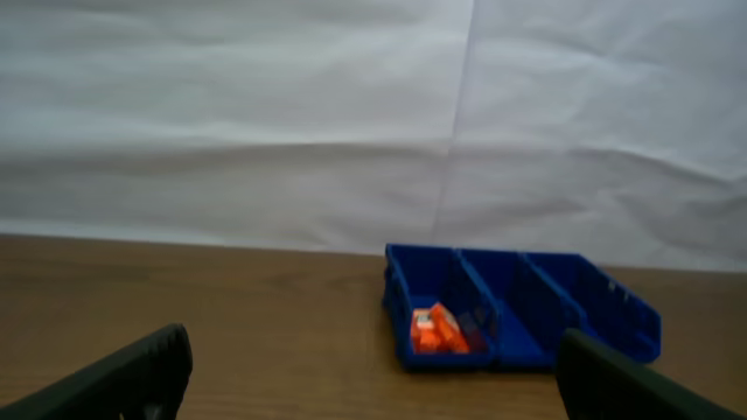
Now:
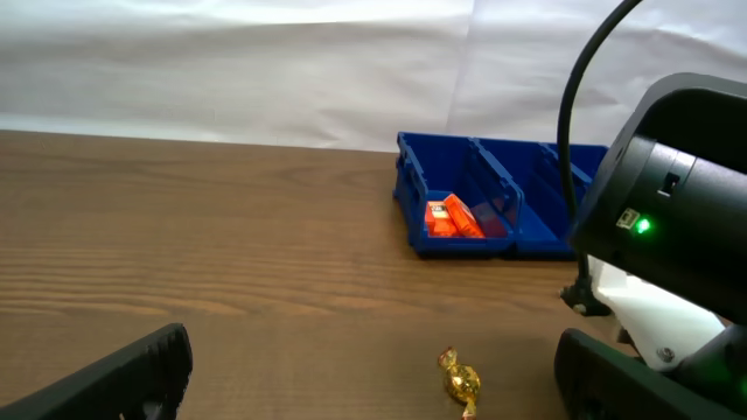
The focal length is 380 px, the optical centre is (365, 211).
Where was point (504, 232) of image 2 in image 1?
[486, 347]
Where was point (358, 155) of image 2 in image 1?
[350, 258]
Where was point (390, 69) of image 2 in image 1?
[379, 182]
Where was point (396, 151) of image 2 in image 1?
[384, 259]
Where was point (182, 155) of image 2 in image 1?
[182, 260]
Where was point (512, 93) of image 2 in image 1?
[492, 202]
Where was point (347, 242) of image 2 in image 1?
[336, 354]
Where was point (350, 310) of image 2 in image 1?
out of view
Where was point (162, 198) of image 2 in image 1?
[160, 308]
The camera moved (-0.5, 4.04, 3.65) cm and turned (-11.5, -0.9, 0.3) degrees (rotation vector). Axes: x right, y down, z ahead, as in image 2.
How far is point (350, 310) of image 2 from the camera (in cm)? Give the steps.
Match in image 1: out of view, so can't triangulate
Depth by eye ≈ 32.9 cm
